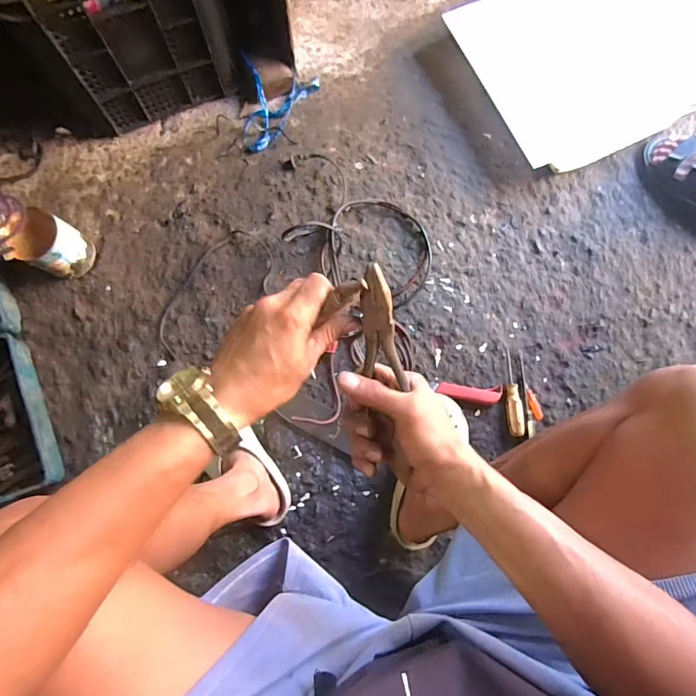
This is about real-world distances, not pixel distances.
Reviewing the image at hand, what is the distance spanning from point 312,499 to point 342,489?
5.6cm

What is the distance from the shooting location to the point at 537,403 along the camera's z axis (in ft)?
2.556

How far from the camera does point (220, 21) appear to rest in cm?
79.8

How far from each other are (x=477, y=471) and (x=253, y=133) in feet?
2.809

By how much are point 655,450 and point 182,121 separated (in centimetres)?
101.5

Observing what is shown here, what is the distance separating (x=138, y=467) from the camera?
268 millimetres

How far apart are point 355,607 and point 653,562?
12.21 inches

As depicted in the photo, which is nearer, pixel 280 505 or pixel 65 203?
pixel 280 505

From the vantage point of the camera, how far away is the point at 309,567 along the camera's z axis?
506 mm

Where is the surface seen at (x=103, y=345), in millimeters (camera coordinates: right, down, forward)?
(-479, -5, 816)

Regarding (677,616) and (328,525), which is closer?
(677,616)

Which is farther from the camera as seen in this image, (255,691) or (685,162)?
(685,162)

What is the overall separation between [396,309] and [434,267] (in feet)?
0.387

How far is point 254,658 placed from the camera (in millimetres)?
380

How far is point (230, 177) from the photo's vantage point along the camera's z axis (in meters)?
0.889

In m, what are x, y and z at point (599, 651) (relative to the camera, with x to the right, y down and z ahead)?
(0.174, 0.211, 0.289)

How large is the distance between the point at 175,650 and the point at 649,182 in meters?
1.127

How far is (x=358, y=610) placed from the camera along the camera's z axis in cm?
48.8

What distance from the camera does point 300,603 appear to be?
46.6 cm

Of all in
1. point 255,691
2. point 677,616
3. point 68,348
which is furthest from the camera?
point 68,348

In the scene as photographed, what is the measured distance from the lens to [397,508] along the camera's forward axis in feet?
2.262

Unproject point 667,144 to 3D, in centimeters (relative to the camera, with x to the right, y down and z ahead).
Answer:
(68.0, -43.4, 88.6)

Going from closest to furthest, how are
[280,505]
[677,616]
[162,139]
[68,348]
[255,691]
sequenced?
1. [677,616]
2. [255,691]
3. [280,505]
4. [68,348]
5. [162,139]
